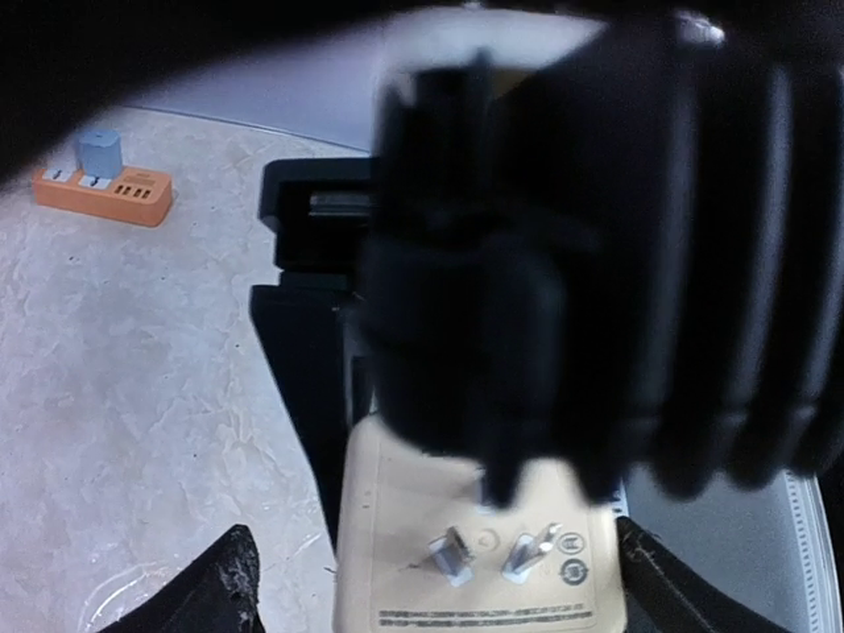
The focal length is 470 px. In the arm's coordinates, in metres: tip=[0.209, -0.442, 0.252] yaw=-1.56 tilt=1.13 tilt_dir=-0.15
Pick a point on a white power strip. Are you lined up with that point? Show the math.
White power strip: at (426, 557)
Where the gripper would land if lowered straight down: (429, 547)
Gap right in the image ≈ -0.006 m
Gap up in the image ≈ -0.005 m
Image right, in the arm's axes = (cos(yaw), sin(yaw)) = (cos(-1.56), sin(-1.56)) = (0.011, -1.000)
Image up, in the arm's axes = (-sin(yaw), cos(yaw)) = (1.000, 0.011)
Move = gap right · image right + gap up · image up = -0.006 · (0.011, -1.000) + (-0.005) · (1.000, 0.011) = (-0.005, 0.006) m
New position = tip + move = (0.209, -0.442) + (-0.005, 0.006) = (0.204, -0.436) m
Length of the move = √((-0.005)² + 0.006²) = 0.008 m
Lined up (within 0.02 m)? 0.008 < 0.02, so yes
